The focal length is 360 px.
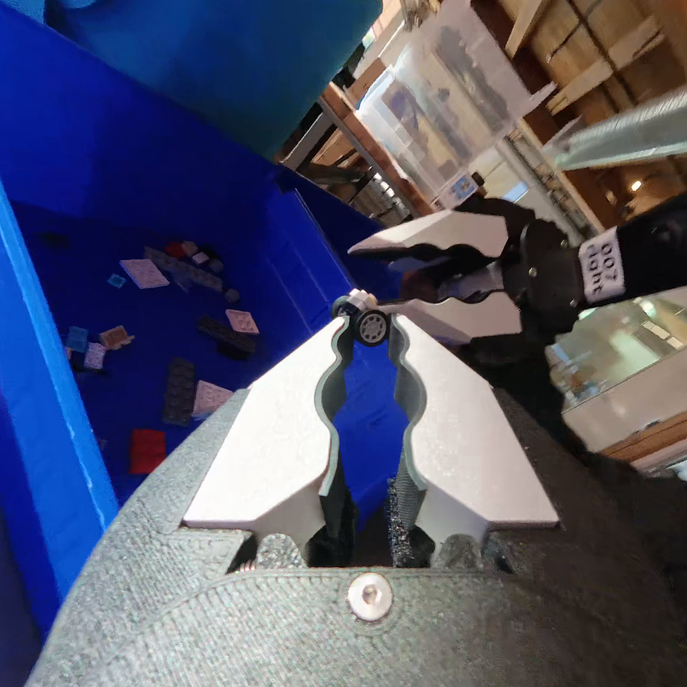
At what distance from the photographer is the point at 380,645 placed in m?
0.044

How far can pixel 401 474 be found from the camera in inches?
3.09

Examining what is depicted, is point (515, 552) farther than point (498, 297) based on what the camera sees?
No

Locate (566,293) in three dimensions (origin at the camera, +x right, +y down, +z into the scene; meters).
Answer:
(0.144, -0.032, 0.219)

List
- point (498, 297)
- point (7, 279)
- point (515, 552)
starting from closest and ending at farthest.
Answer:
point (515, 552), point (7, 279), point (498, 297)

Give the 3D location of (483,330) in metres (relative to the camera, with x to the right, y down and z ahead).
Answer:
(0.078, -0.007, 0.191)

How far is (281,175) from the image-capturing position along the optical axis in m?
0.352

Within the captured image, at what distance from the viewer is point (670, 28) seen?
8.057 ft

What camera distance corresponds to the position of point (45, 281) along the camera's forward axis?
223mm

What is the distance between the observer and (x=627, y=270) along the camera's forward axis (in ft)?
0.627

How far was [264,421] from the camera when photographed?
0.086 m

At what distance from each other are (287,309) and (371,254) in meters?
0.151

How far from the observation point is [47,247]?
237 mm

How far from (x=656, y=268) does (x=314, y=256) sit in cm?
22.8

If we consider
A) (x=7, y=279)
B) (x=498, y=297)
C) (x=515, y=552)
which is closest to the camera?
(x=515, y=552)

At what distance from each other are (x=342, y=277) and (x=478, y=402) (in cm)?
21.4

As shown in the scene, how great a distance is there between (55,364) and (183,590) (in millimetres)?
72

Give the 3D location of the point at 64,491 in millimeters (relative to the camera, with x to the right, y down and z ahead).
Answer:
(-78, 42, 105)

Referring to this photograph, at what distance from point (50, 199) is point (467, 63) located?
1.380 metres

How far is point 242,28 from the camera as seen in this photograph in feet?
0.800

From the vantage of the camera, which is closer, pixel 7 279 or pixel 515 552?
pixel 515 552

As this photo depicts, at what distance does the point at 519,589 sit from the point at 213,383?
0.244 meters
